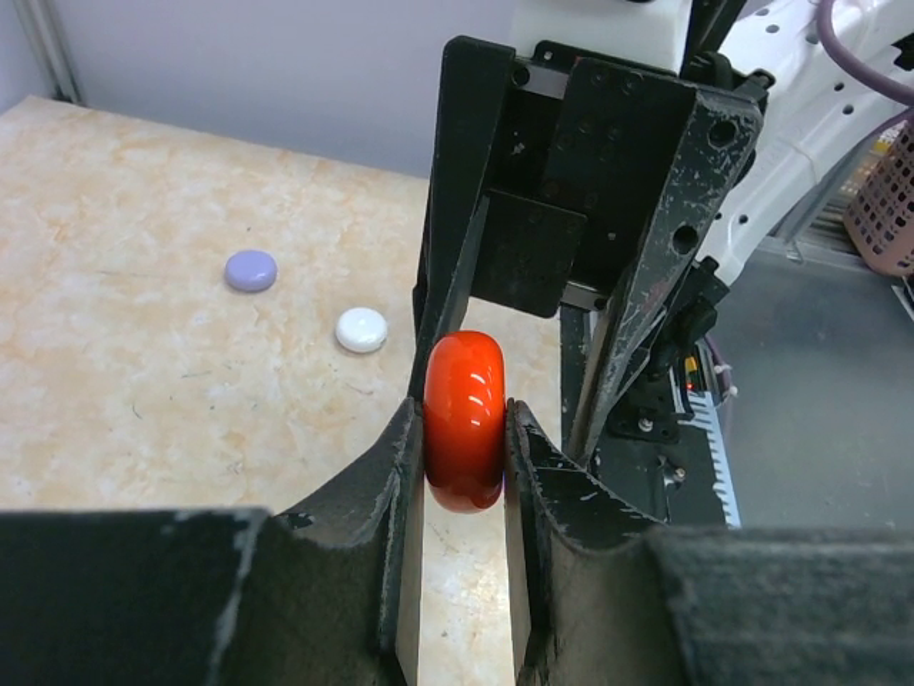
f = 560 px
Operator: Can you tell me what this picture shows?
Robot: A dark gripper holds a glossy rounded object between its fingers above a pale mottled tabletop, with another black gripper close behind it.
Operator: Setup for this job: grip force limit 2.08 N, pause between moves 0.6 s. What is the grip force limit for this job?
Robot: The grip force limit is 2.08 N.
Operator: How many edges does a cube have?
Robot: Twelve edges
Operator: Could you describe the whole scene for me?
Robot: Two dark grippers are close together over a beige mottled tabletop, and the nearer one is pinching a shiny rounded piece. Two other small rounded pieces rest on the table to the left. Behind them are a plain pale wall, white perforated robot parts and a grey floor.
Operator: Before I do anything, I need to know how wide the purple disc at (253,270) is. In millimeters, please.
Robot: It measures about 50 millimetres.
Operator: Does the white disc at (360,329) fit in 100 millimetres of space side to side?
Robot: yes
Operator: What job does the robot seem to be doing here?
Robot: Picking up or handing over small pieces
